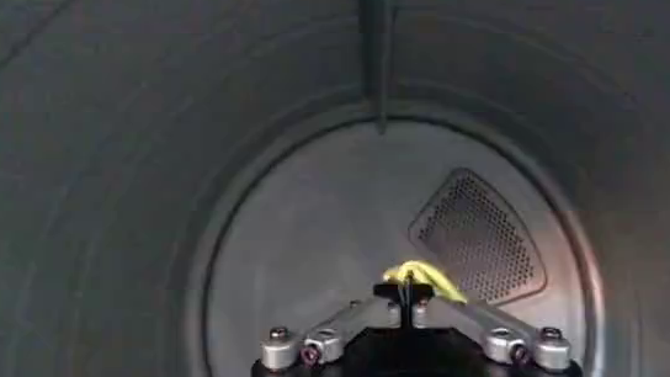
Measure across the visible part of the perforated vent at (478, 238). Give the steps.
True size ≈ 22.7 cm
Edges: (432, 195), (534, 291)
Size in pixels = √((534 − 432)² + (291 − 195)²) = 140 px
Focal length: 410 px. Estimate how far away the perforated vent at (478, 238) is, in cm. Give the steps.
Depth = focal length × true size ÷ size in pixels = 410 × 22.7 ÷ 140 = 66.5 cm
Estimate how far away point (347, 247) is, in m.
0.69
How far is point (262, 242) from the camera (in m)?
0.67
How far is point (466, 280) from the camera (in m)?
0.68
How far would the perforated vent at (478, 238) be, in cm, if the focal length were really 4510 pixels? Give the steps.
Depth = focal length × true size ÷ size in pixels = 4510 × 22.7 ÷ 140 = 731.3 cm
